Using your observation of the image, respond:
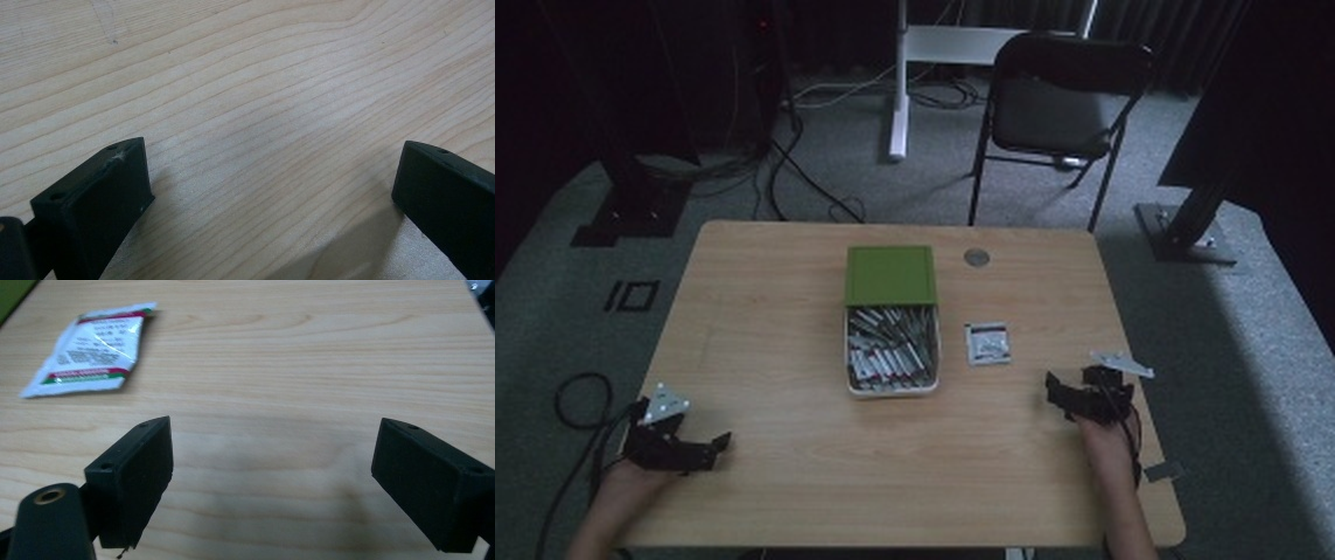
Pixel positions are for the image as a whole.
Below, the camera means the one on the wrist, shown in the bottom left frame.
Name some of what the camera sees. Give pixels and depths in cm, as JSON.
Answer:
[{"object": "packet", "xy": [90, 350], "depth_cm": 16.4}]

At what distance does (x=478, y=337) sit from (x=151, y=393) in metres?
0.20

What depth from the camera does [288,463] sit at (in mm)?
122

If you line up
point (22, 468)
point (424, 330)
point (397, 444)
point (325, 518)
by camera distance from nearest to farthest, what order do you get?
point (397, 444) → point (325, 518) → point (22, 468) → point (424, 330)

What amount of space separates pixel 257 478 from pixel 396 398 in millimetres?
86

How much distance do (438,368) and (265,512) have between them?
126 mm

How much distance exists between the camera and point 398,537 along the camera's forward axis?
0.335 ft

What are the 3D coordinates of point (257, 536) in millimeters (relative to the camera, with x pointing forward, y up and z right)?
(107, -49, 4)

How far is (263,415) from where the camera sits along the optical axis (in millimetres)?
138

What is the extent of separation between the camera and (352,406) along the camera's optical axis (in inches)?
5.32

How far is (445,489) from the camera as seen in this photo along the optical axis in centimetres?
6.4

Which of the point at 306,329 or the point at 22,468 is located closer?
the point at 22,468

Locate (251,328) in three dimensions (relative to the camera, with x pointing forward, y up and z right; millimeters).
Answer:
(175, 63, 3)

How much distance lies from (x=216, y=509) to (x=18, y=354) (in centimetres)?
19.0

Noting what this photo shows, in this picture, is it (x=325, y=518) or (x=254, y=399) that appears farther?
(x=254, y=399)

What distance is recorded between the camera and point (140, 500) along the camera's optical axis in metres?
0.07

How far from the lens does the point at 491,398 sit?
0.426 feet

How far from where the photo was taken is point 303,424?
0.436ft
